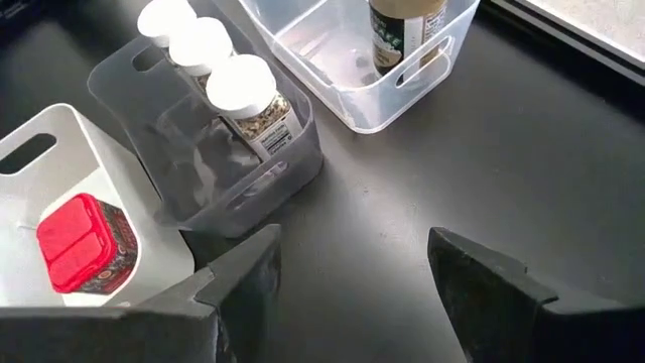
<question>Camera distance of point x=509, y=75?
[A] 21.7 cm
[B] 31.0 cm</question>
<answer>[B] 31.0 cm</answer>
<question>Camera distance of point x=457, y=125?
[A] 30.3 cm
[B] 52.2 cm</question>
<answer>[A] 30.3 cm</answer>
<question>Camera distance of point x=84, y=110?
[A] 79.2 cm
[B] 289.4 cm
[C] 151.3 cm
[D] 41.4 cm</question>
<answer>[D] 41.4 cm</answer>
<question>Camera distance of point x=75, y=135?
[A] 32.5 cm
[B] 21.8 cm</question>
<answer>[A] 32.5 cm</answer>
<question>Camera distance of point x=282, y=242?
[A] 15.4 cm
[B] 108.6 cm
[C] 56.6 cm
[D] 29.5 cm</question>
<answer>[D] 29.5 cm</answer>
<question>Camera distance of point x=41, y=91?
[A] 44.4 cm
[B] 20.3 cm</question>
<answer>[A] 44.4 cm</answer>
